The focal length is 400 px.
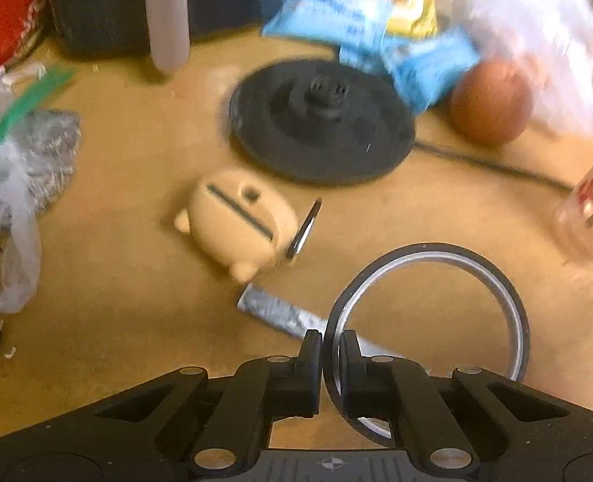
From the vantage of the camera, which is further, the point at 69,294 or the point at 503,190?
the point at 503,190

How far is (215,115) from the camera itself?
31.7 centimetres

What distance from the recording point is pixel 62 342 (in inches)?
8.38

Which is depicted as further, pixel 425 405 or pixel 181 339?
pixel 181 339

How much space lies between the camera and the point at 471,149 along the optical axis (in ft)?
1.08

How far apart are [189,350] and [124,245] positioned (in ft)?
0.28

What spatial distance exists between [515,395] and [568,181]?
0.34 metres

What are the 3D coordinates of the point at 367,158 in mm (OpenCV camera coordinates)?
(52, -61, 288)

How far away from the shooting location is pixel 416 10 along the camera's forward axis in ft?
1.24

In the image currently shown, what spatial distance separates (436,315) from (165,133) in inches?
9.67

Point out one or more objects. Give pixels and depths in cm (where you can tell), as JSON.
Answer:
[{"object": "orange fruit", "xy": [491, 101], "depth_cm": 29.4}, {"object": "round wooden table", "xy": [443, 224], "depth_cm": 28.3}, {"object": "silver foil stick", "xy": [282, 313], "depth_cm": 22.7}, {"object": "tan earbud case", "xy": [236, 232], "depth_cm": 22.1}, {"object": "thin tape ring", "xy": [512, 299]}]

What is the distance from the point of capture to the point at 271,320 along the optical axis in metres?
0.22

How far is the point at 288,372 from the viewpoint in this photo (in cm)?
10.3

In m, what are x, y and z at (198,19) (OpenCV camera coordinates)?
(-0.099, -0.213, 0.334)

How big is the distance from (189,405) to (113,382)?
0.512 feet

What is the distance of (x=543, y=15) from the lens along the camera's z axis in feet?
0.92

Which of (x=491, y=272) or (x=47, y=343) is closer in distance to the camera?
(x=491, y=272)

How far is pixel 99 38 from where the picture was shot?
0.32m
